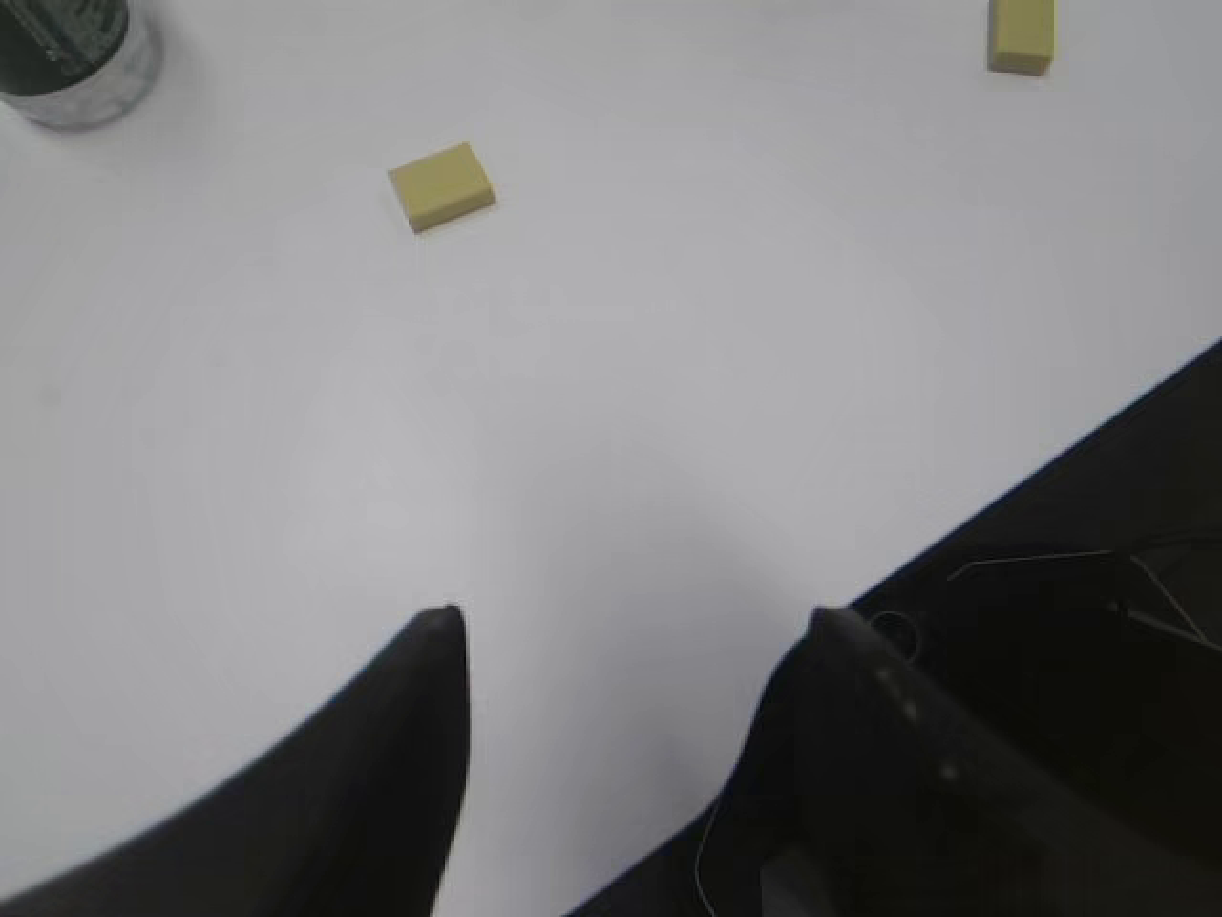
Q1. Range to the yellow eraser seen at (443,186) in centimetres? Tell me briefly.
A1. Maybe 33.6 cm.

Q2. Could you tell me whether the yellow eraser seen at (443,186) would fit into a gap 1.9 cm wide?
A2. No.

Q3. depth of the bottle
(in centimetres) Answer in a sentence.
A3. It's about 32.2 cm away.

